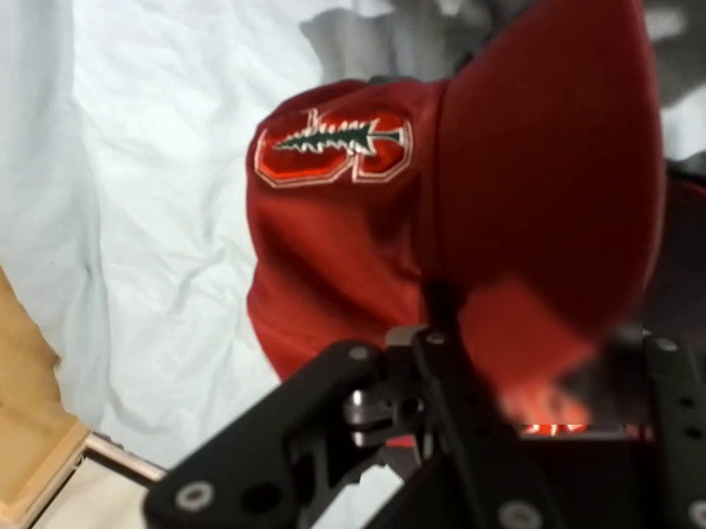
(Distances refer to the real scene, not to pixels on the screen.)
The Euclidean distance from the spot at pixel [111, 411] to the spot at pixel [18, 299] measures 34 cm.
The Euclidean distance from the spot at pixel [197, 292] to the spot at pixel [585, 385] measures 42 cm.
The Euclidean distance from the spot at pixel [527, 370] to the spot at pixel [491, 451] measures 6 cm.
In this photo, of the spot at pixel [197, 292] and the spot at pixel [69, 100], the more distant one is the spot at pixel [197, 292].
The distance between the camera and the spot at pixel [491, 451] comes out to 8 cm.
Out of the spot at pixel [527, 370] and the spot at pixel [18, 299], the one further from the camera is the spot at pixel [18, 299].
